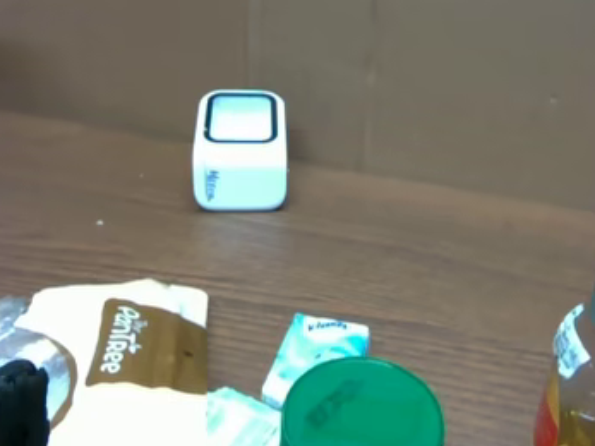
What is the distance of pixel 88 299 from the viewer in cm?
35.4

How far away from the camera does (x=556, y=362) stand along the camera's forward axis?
0.206 m

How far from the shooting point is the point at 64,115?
79.4cm

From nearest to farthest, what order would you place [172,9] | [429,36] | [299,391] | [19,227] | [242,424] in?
[299,391] → [242,424] → [19,227] → [429,36] → [172,9]

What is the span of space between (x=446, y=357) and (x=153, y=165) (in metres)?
0.416

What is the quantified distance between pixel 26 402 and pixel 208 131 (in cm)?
47.7

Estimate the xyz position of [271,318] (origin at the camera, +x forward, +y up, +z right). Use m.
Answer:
(0.407, -0.068, -0.017)

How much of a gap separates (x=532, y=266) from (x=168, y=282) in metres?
0.304

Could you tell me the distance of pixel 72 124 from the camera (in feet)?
2.507

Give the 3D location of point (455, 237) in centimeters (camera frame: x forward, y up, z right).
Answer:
(51.1, -1.4, 14.8)

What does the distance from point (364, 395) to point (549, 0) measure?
0.439m

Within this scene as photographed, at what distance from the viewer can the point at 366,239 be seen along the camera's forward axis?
0.509 m

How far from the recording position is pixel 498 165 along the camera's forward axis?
584 millimetres

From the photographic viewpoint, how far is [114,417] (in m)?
0.290

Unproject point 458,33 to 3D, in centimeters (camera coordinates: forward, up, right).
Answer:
(54.1, 19.2, 16.3)

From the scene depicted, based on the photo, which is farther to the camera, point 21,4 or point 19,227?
point 21,4

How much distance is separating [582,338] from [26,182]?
1.859ft

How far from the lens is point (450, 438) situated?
313 millimetres

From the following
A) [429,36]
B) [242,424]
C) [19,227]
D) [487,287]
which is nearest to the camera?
[242,424]

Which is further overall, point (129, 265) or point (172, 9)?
point (172, 9)

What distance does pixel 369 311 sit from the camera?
0.414 m

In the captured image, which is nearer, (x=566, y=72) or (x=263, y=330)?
(x=263, y=330)

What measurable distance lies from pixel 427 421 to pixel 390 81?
0.439 meters
